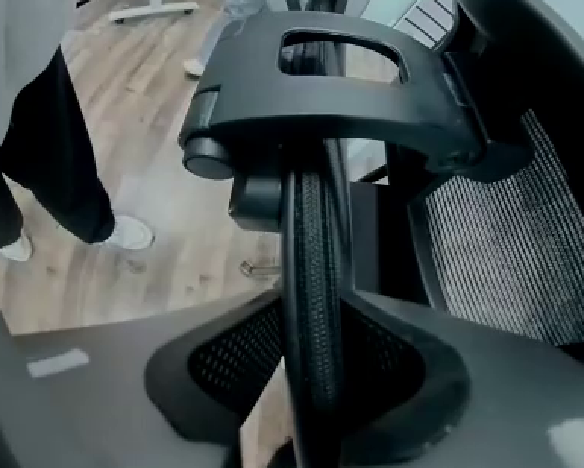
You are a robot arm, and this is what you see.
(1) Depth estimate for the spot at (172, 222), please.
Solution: 0.978 meters.
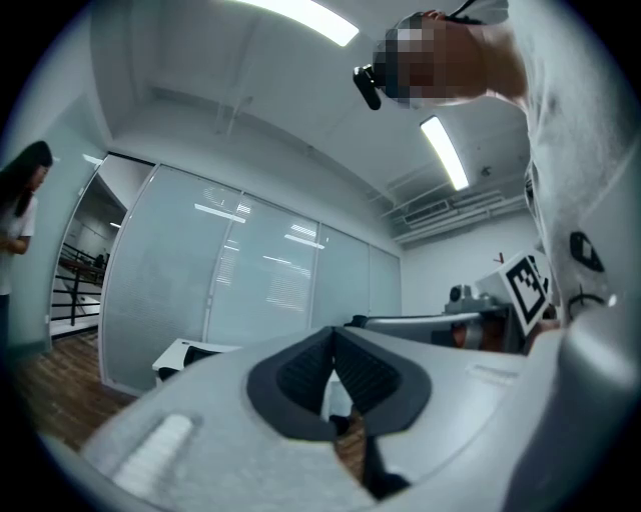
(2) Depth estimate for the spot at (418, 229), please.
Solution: 2.788 meters.
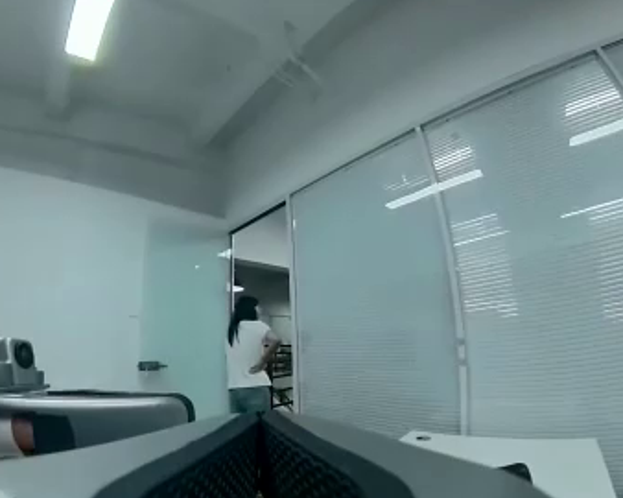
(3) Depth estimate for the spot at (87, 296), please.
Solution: 1.873 meters.
